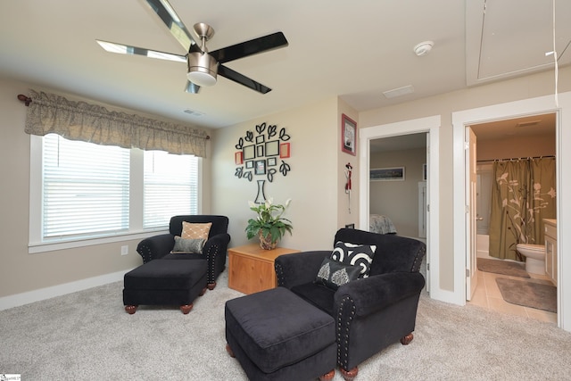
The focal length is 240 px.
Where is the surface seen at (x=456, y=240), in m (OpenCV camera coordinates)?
(1.87, 0.55, 2.66)

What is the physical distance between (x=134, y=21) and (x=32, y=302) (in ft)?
10.0

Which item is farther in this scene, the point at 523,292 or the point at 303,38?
the point at 523,292

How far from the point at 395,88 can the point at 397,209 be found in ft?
13.2

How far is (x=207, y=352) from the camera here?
6.01 feet

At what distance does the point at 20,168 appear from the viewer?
103 inches

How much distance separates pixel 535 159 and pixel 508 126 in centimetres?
120

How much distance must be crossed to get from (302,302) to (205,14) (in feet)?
6.79

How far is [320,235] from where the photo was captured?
9.70 feet

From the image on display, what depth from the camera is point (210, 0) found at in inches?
58.6

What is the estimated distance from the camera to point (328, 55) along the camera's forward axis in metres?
2.04

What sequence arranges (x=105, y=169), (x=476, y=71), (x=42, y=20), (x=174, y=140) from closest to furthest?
(x=42, y=20), (x=476, y=71), (x=105, y=169), (x=174, y=140)

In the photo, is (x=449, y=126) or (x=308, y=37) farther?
(x=449, y=126)

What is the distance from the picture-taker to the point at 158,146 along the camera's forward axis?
362cm

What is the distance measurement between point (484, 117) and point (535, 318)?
203 cm

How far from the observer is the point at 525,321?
2.27m

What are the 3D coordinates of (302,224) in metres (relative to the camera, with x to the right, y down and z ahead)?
(0.22, 0.44, 3.12)

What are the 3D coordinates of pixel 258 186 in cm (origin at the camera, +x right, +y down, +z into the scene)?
(-41, -7, 364)

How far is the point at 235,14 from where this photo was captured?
1603mm

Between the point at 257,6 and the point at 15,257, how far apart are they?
11.3 feet

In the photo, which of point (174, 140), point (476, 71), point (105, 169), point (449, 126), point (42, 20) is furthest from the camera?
point (174, 140)

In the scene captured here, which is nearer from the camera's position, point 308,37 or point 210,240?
point 308,37

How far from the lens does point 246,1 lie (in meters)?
1.49
